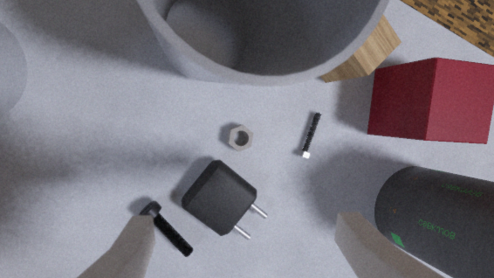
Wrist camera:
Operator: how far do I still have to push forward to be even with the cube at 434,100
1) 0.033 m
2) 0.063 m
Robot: 2)
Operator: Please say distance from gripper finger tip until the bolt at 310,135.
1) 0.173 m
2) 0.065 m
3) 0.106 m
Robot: 3)
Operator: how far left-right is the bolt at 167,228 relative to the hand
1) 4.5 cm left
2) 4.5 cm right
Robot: 1)
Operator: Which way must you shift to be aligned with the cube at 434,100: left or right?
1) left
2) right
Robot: 2)
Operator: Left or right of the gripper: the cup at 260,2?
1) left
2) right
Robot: 2)
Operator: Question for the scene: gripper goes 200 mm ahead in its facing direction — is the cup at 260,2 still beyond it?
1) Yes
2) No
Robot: 2)
